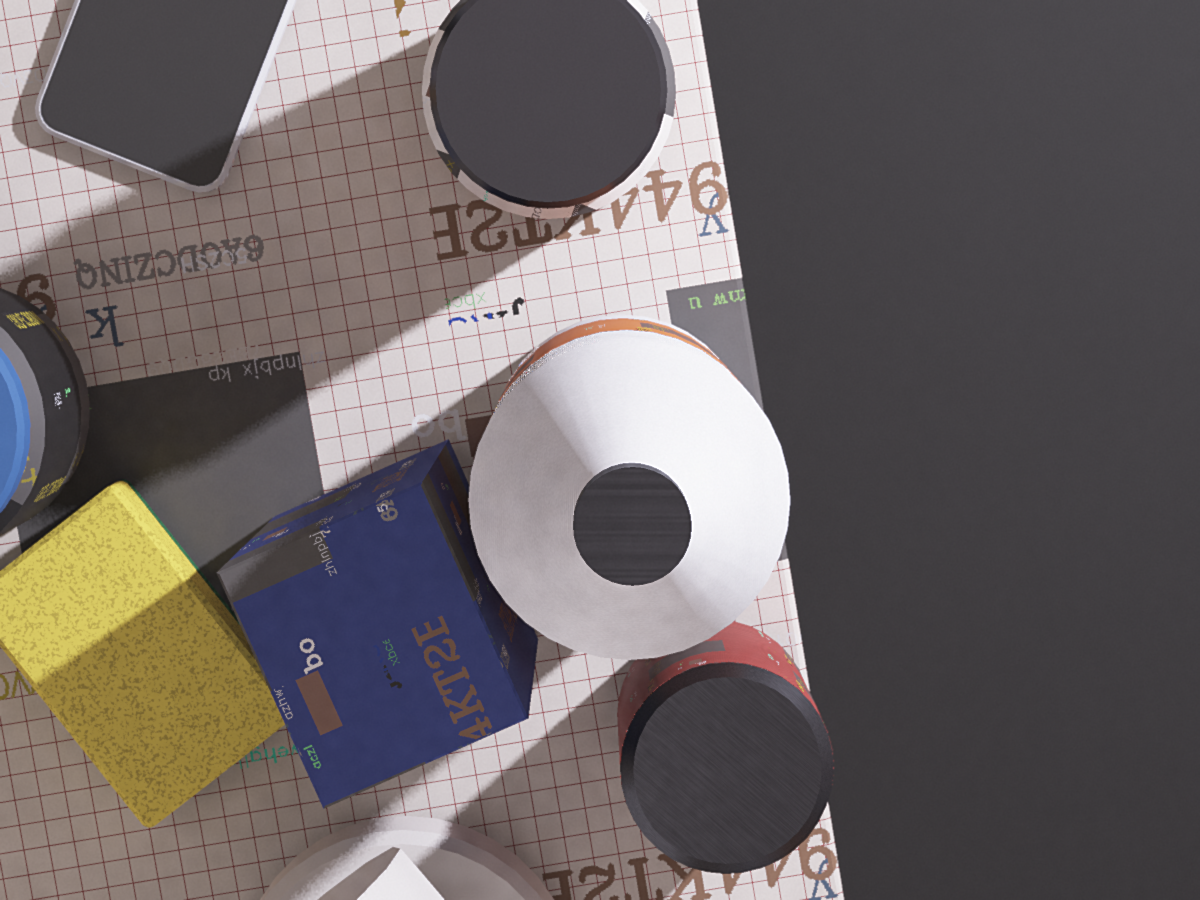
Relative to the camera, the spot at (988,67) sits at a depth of 202cm.
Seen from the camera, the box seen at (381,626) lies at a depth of 100cm.
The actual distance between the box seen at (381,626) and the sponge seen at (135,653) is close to 18cm.
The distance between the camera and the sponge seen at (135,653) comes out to 115cm.
